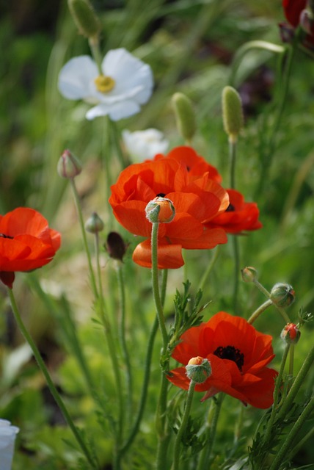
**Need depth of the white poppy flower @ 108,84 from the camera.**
About 73.1 cm

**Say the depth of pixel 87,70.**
About 74.4 cm

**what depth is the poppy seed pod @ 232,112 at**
About 64.8 cm

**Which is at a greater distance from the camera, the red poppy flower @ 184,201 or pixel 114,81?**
Pixel 114,81

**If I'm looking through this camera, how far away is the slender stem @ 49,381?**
About 57.7 cm

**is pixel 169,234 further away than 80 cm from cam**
No

